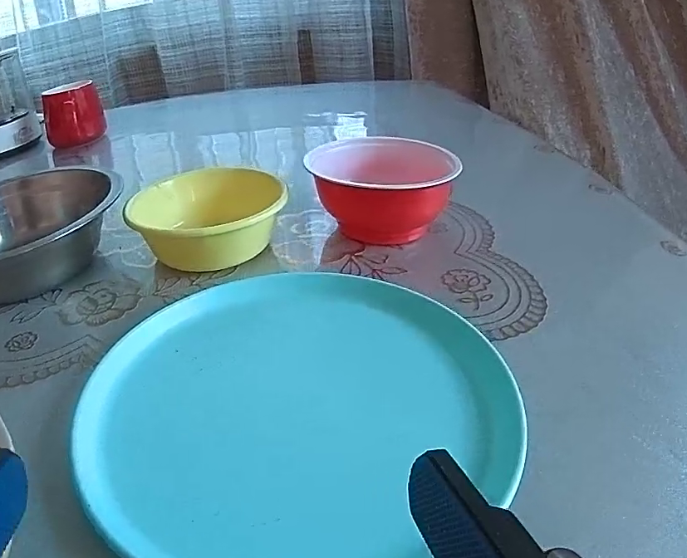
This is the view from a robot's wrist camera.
Estimate the camera's range to point (610, 518). Use cm. Format: JSON Answer: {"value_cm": 18.0}
the depth at point (307, 461) (cm)? Format: JSON Answer: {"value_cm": 20.6}
Distance of point (312, 545) from the lens (cm)? Format: JSON Answer: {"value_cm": 17.1}
Relative to the camera, is point (426, 394) farther off than point (528, 184)? Format: JSON Answer: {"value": false}
Depth to point (210, 25), please. Use cm. Format: JSON Answer: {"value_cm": 103.4}
